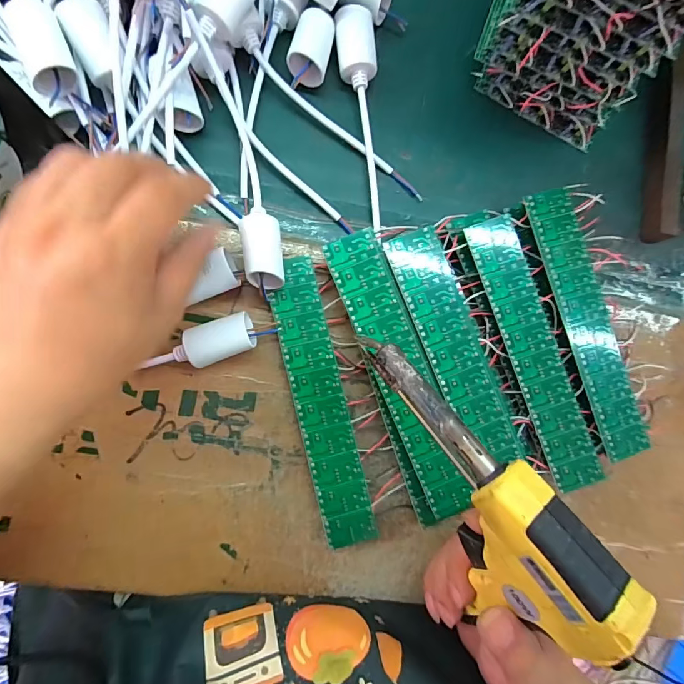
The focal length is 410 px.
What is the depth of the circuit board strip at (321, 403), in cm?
29.0
